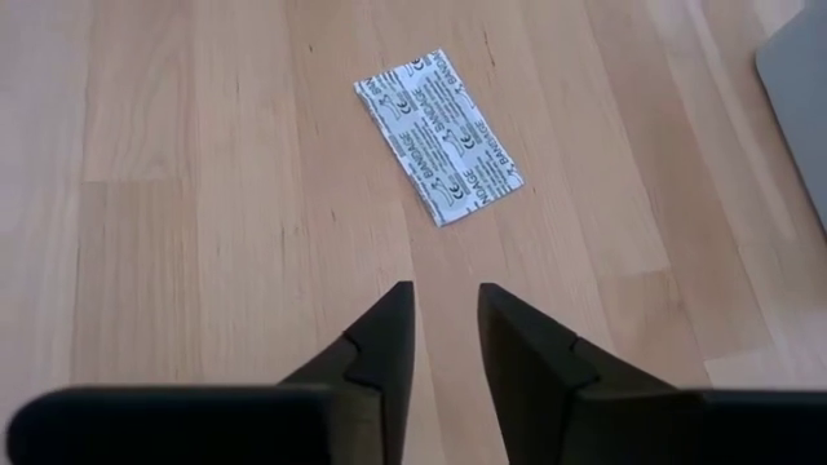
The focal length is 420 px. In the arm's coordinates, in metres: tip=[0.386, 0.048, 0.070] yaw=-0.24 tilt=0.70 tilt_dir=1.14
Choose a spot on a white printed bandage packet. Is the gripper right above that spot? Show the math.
White printed bandage packet: at (455, 160)
Where the gripper would land: (405, 332)
Gap right in the image ≈ 0.026 m
Gap up in the image ≈ 0.089 m
Image right, in the arm's axes = (cos(yaw), sin(yaw)) = (cos(-0.24), sin(-0.24)) = (0.971, -0.238)
Image up, in the arm's axes = (-sin(yaw), cos(yaw)) = (0.238, 0.971)
Move = gap right × image right + gap up × image up = 0.026 × (0.971, -0.238) + 0.089 × (0.238, 0.971) = (0.046, 0.080) m
Target = tip + move = (0.386, 0.048) + (0.046, 0.080) = (0.432, 0.128) m
Length of the move = √(0.046² + 0.080²) = 0.092 m
Lined up (within 0.02 m)? 0.092 ≥ 0.02, so no
